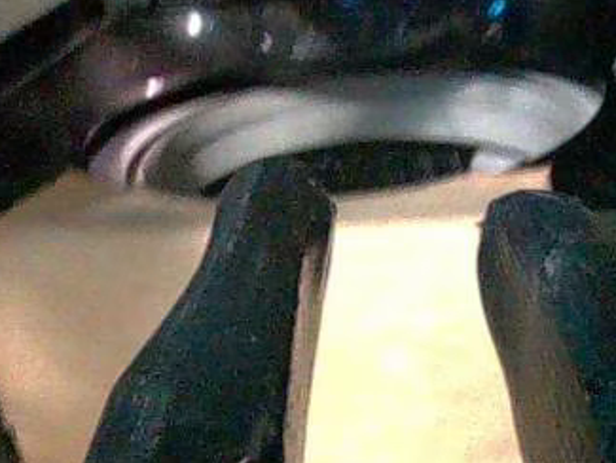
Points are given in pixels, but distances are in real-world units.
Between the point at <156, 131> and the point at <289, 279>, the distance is 68.7 centimeters.
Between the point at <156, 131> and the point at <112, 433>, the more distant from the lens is the point at <156, 131>.
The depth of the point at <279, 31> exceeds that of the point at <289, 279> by 65.4 centimeters.
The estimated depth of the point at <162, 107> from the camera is 74.2 centimeters.
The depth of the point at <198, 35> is 71.7 centimeters.
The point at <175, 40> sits 71.2 centimeters from the camera.
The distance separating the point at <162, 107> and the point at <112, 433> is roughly 70.3 centimeters.
